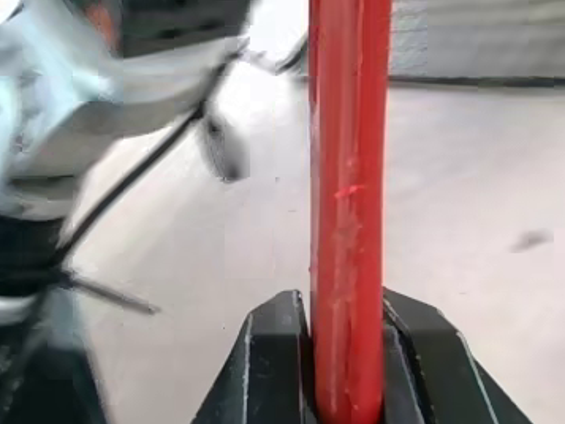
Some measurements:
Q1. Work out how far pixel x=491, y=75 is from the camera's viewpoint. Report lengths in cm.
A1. 26.0 centimeters.

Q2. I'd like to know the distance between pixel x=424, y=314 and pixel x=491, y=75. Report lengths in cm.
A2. 20.4 centimeters.

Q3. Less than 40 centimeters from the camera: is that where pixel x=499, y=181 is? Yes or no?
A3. Yes.

